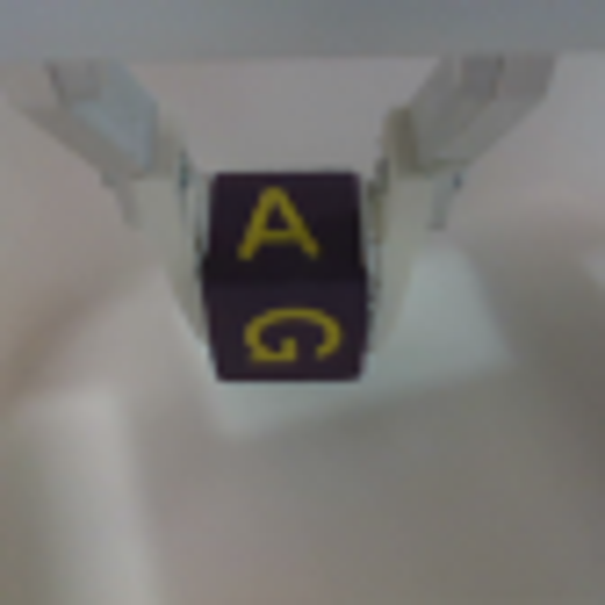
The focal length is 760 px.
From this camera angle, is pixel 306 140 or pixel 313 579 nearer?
pixel 313 579

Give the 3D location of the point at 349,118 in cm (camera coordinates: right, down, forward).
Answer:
(1.7, -8.0, 32.7)

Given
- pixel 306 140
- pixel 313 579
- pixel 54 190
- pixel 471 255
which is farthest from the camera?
pixel 306 140

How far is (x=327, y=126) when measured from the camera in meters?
0.324

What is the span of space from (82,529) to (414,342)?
0.105 meters

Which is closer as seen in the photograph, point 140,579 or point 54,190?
point 140,579

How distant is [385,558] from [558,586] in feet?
0.132

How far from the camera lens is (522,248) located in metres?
0.249

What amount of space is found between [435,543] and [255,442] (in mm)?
54

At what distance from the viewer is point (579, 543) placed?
0.185 metres

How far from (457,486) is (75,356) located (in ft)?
0.385

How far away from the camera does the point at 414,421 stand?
209 mm

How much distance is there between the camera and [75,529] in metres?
0.193

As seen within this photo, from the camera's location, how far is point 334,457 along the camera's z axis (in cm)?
20.3

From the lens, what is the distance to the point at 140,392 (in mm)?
219

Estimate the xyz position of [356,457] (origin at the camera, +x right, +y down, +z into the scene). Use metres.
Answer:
(0.012, 0.041, 0.203)

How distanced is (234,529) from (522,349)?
0.098 meters

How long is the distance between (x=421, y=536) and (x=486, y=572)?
0.017m

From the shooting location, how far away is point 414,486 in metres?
0.197

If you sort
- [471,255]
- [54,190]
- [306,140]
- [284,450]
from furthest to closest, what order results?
[306,140] > [54,190] > [471,255] > [284,450]

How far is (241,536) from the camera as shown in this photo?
190 millimetres

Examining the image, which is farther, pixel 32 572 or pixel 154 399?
pixel 154 399

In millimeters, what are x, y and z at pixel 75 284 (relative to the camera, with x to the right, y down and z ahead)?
(-76, -6, 248)
